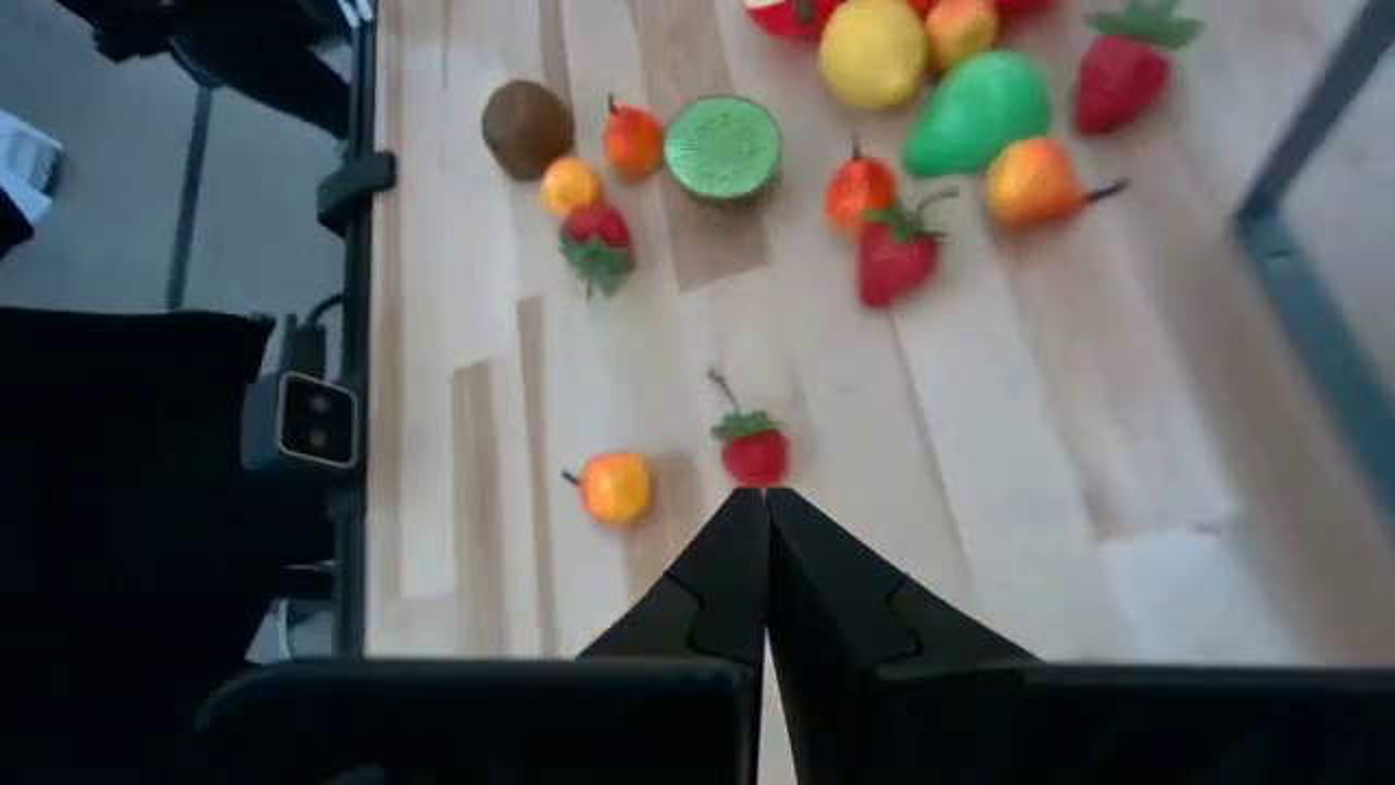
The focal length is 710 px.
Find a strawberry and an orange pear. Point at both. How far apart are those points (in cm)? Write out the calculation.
Strawberry: at (748, 432), depth ≈ 28.0 cm
Orange pear: at (1034, 192), depth ≈ 26.1 cm
Gap in the image plane ≈ 13.8 cm
Depth gap = 28.0 - 26.1 = 1.9 cm
Distance = √(gap in the image plane² + depth gap²) = √(13.8² + 1.9²) = 13.9 cm
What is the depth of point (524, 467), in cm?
33.3
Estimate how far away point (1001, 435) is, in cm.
26.2
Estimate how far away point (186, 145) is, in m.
2.087
